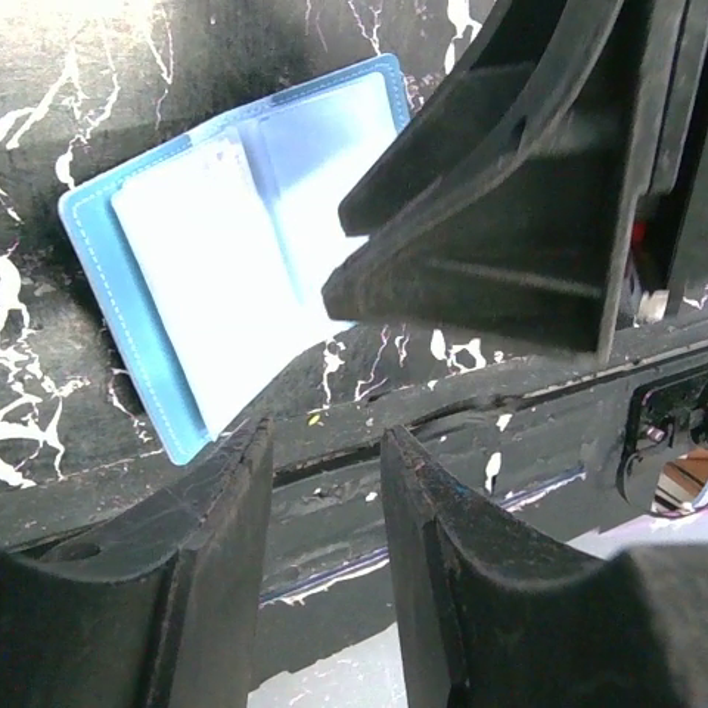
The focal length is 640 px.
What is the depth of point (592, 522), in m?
0.465
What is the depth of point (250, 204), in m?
0.238
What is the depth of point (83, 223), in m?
0.200
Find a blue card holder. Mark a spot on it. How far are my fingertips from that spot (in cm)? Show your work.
Where the fingertips would meet: at (323, 436), depth ≈ 14.9 cm
Blue card holder: at (213, 244), depth ≈ 22.9 cm
Forward = object depth - fingertip depth = 22.9 - 14.9 = 8.0 cm
Right of the fingertips ≈ -4.1 cm
Down from the fingertips ≈ -5.9 cm
Total distance = √(forward² + right² + down²) = √(8.0² + (-4.1)² + (-5.9)²) = 10.8 cm
